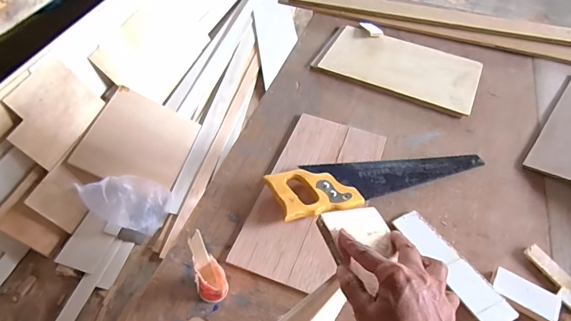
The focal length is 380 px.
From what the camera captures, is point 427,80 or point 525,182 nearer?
point 525,182

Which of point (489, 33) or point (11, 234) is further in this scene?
point (11, 234)

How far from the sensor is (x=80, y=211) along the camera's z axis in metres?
1.49

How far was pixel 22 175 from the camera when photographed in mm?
1385

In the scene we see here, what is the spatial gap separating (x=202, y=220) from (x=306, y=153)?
232 millimetres

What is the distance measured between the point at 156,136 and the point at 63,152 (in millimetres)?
365

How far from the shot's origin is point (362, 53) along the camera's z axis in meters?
0.95

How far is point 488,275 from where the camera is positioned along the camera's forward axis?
1.955 feet

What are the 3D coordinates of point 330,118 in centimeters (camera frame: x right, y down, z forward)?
(9.5, -8.8, 80.3)

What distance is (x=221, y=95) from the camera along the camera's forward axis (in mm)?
2043

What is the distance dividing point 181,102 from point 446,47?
1317 mm

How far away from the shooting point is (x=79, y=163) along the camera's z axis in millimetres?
1484

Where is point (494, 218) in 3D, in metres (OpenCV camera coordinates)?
(0.362, 0.100, 0.663)

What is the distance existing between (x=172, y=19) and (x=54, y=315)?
4.951ft

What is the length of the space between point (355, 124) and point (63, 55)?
4.292 feet

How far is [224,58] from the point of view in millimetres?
2198

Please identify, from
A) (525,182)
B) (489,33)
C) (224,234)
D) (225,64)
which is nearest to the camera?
(224,234)

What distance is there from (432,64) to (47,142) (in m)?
1.35

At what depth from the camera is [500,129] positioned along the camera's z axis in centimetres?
80.5

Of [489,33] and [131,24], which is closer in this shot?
[489,33]

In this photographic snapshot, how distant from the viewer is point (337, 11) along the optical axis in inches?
42.89

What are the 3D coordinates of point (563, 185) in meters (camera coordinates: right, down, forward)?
(0.522, 0.046, 0.719)

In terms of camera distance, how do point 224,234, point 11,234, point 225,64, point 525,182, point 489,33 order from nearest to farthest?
point 224,234 < point 525,182 < point 489,33 < point 11,234 < point 225,64
